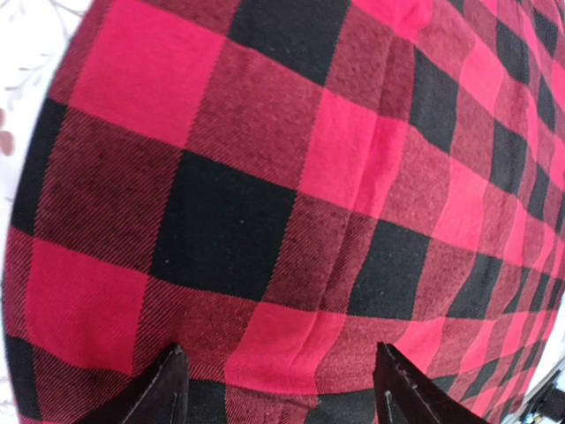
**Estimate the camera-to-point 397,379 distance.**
7.2 cm

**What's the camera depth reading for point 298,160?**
9.6 cm

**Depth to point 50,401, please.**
6.9 cm

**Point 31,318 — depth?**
6.7 cm

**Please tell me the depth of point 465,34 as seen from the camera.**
12.0 cm

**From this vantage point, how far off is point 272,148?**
9.2 cm

